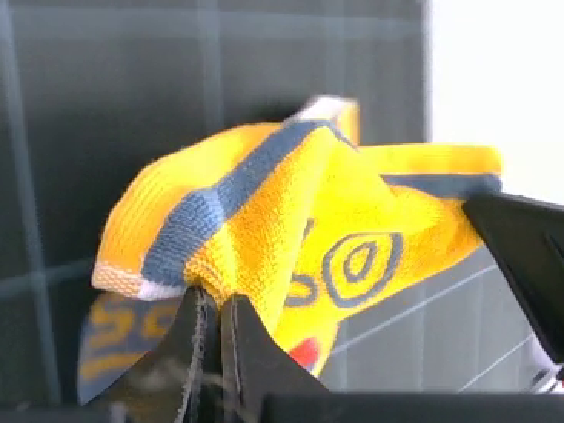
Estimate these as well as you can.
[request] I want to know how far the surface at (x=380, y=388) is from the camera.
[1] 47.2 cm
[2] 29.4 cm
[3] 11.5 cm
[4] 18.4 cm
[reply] [1] 47.2 cm
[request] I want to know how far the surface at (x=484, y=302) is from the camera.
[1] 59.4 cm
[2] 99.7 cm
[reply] [1] 59.4 cm
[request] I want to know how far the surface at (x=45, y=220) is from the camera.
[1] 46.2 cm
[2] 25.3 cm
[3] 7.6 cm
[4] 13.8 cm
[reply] [2] 25.3 cm
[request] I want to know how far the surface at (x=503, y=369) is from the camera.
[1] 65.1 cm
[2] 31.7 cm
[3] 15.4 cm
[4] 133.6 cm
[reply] [1] 65.1 cm
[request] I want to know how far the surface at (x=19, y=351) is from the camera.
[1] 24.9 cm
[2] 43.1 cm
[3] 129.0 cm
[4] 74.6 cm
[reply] [1] 24.9 cm
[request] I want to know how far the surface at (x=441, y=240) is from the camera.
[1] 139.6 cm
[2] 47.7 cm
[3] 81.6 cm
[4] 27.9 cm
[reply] [4] 27.9 cm
